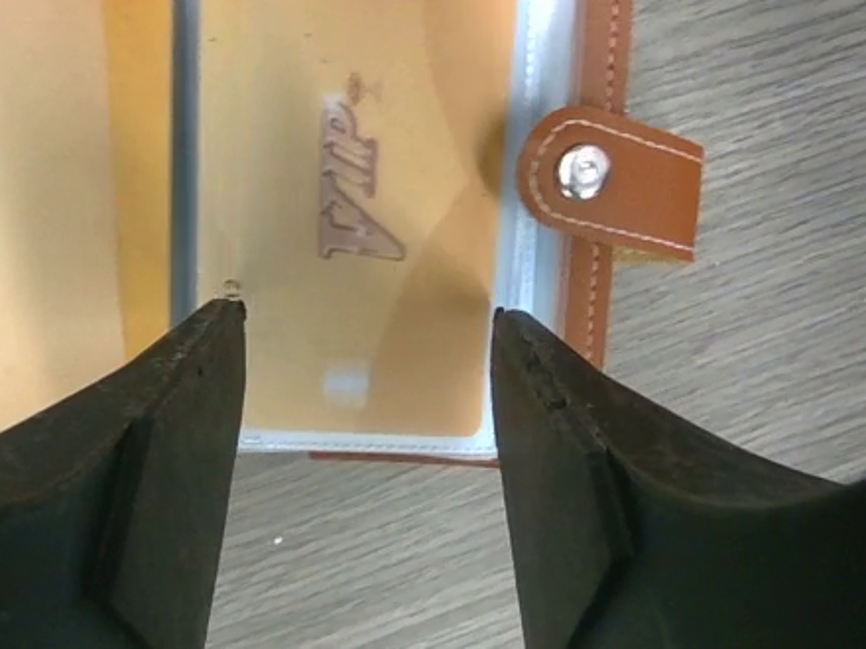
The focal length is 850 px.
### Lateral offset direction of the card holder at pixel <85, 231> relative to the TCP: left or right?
Relative to the end effector, the card holder at pixel <85, 231> falls on the left.

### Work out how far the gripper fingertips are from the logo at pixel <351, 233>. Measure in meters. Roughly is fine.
The gap between the jaw tips and the logo at pixel <351, 233> is about 0.02m.

